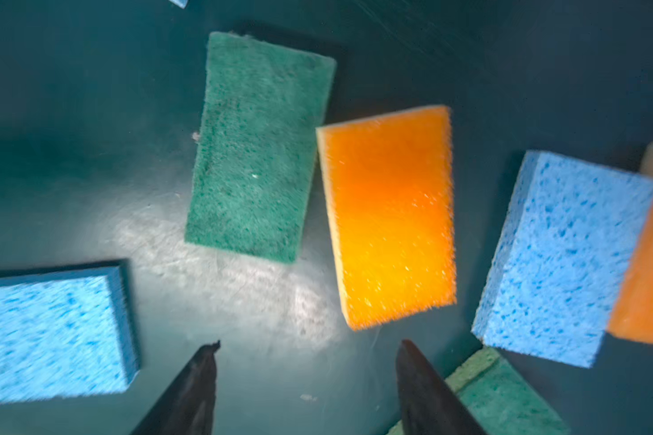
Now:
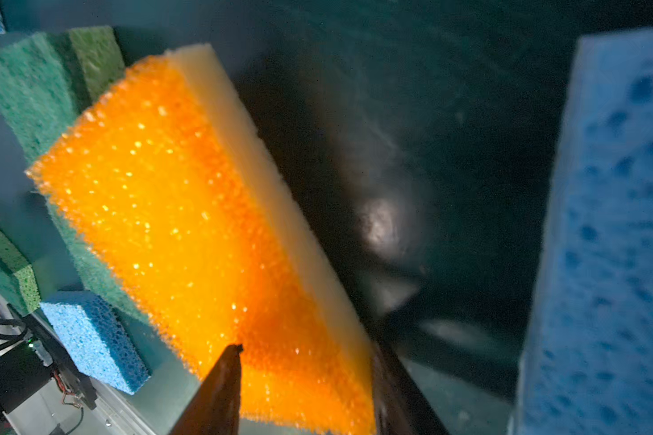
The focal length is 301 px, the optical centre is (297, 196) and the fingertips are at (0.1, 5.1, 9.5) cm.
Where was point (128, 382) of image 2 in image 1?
[125, 373]
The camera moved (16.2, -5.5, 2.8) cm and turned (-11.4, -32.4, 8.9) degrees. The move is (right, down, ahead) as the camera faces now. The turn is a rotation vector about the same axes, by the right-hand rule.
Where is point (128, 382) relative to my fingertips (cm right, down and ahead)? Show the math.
Match in image 1: (125, 373)
Lens distortion: small
With the camera's turn undone = (125, 373) rotated by (11.4, 32.4, -8.9) degrees = (336, 293)
Shift in x = 336 − 128 = 208 px
Pixels from centre = 336 − 297 = 39 px
Depth = (focal length × move right − pixels from centre × move ahead) ÷ shift = (301 × 16.2 − 39 × 2.8) ÷ 208 = (4876.2 − 109.2) ÷ 208 = 4767 ÷ 208 = 22.9 cm
Right of the camera ≈ -12.9 cm
Down from the camera ≈ 13.3 cm
Offset = (right, down, depth) − fingertips = (-12.9, 13.3, 22.9) − (0.1, 5.1, 9.5) = (-13.0, 8.2, 13.4) cm
Between the fingers? no
